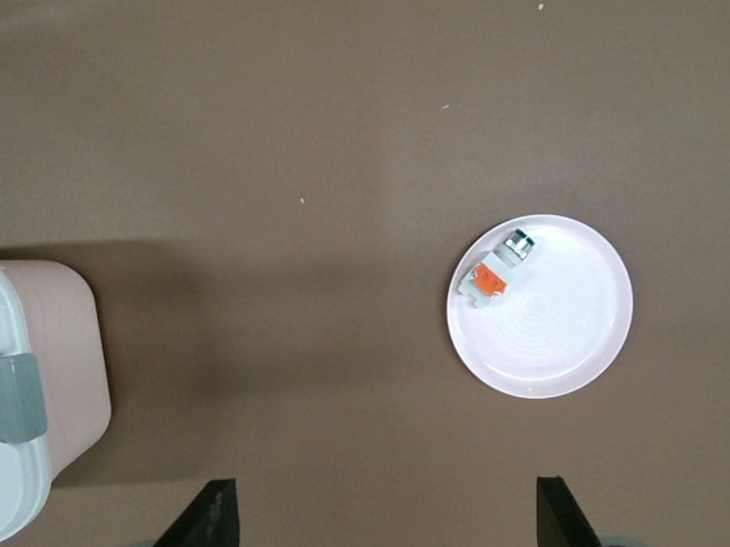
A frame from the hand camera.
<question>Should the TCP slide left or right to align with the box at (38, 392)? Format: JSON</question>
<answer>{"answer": "left"}</answer>
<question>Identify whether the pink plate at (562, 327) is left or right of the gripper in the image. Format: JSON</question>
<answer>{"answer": "right"}</answer>
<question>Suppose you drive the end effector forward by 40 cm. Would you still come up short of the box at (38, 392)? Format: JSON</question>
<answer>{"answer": false}</answer>
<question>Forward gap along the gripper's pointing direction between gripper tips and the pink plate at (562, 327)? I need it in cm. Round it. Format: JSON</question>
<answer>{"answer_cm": 36}</answer>
